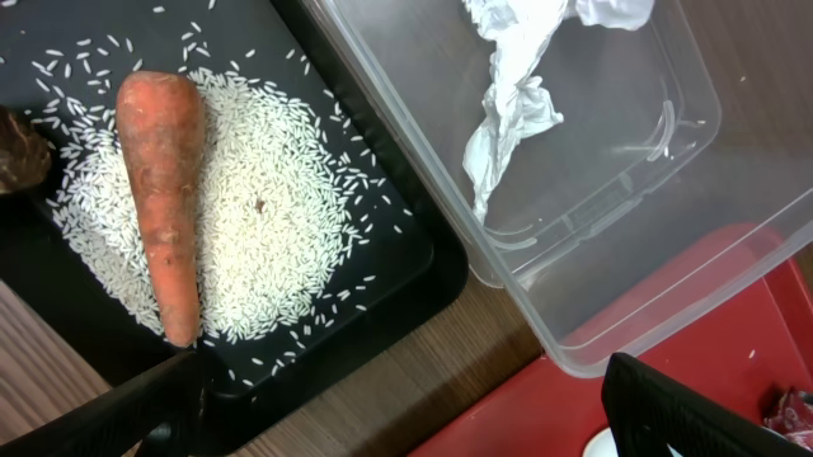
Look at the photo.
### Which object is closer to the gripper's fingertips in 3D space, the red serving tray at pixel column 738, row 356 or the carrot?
the carrot

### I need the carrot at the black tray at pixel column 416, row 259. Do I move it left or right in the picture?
right

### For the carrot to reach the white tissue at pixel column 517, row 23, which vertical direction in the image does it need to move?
up

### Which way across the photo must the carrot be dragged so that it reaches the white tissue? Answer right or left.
right

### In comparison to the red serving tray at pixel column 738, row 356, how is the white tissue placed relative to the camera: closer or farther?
closer

